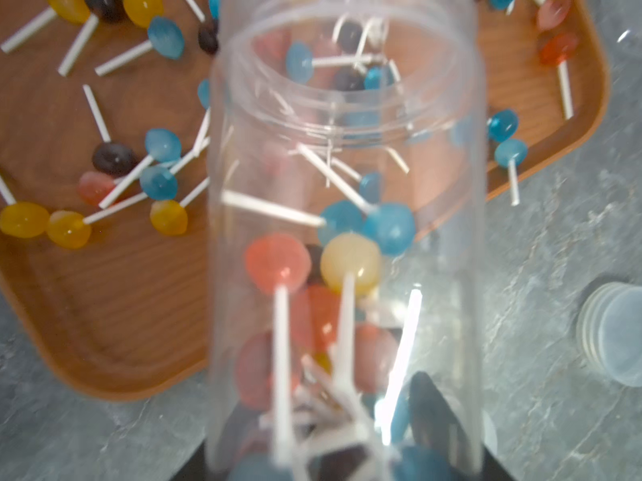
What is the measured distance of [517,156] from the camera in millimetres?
138

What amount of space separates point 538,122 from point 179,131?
0.635 ft

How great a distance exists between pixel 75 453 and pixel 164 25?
0.192 m

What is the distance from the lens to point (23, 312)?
12.4 cm

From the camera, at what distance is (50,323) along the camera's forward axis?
0.128 meters

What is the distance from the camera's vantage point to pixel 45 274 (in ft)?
0.423

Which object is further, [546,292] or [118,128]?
[546,292]

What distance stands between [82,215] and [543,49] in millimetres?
250

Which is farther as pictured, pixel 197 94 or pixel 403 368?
pixel 197 94

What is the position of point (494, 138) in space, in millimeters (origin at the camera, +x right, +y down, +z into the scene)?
(94, -52, 141)

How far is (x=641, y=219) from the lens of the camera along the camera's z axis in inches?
6.26

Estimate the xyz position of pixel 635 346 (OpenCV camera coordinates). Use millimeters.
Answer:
(197, 63, 160)

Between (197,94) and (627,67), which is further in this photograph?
(627,67)

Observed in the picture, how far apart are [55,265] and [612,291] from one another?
296 mm

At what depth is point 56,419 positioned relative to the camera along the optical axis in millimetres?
134

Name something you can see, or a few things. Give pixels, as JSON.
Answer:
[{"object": "jar", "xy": [279, 262]}]

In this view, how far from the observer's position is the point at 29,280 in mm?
127

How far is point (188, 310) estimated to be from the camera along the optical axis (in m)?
0.134
